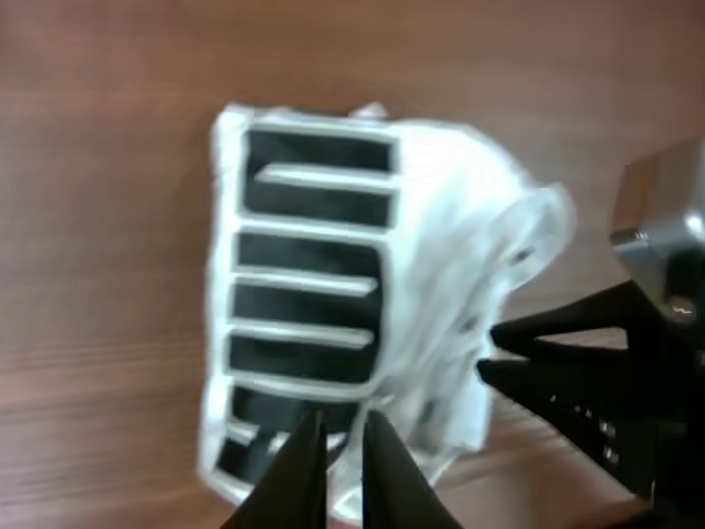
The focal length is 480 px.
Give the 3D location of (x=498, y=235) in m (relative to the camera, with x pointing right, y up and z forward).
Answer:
(0.085, 0.017, 0.277)

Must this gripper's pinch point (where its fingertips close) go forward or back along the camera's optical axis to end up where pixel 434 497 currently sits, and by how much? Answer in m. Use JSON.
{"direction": "back", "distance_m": 0.033}

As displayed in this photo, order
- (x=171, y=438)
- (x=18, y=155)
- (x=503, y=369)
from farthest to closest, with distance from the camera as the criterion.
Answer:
(x=171, y=438) → (x=18, y=155) → (x=503, y=369)

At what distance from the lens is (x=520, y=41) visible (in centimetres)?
33.2

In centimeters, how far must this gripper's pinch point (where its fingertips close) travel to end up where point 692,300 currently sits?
10.1

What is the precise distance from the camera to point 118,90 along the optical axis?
249 mm

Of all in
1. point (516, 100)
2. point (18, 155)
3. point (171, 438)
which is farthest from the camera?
point (516, 100)

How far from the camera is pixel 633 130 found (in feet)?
1.247

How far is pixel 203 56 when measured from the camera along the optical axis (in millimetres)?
262

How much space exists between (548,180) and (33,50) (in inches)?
13.06

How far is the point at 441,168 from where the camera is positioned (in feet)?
0.879

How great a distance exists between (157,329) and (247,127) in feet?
0.409

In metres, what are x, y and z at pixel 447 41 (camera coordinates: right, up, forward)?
(0.062, 0.146, 0.312)

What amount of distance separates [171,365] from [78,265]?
0.075m

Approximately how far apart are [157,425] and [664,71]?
0.457m

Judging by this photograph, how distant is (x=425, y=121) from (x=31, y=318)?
257 mm

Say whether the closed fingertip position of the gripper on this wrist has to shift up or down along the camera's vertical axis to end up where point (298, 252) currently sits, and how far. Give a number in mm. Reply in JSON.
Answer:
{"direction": "up", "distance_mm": 41}

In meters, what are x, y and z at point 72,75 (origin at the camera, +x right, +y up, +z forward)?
(-0.143, 0.096, 0.241)

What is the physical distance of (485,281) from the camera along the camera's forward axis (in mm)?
277

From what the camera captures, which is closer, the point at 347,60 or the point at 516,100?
the point at 347,60

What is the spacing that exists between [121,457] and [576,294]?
13.44 inches

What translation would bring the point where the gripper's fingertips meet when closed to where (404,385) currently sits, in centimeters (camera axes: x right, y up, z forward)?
(3.1, -3.5, 17.6)

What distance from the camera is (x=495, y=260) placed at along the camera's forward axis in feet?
0.910

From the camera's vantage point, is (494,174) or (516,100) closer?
(494,174)

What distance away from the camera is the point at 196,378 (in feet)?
0.924

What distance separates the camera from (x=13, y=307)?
24.4cm
